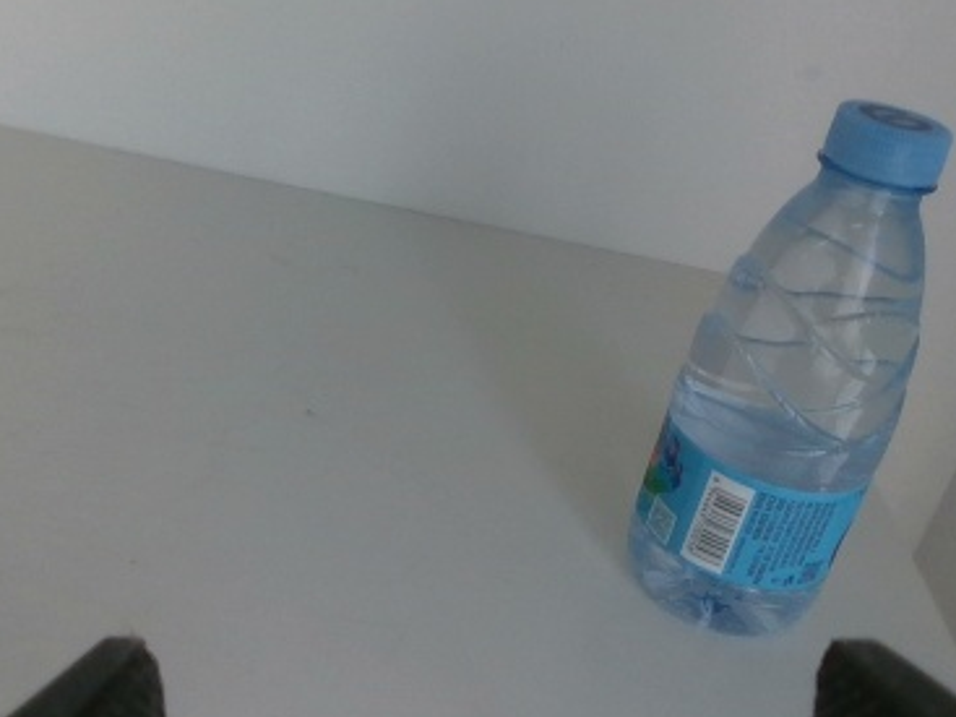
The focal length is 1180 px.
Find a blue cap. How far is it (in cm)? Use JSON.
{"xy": [886, 149], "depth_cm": 31.7}
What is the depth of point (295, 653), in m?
0.349
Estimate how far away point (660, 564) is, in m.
0.393
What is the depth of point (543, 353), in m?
0.542
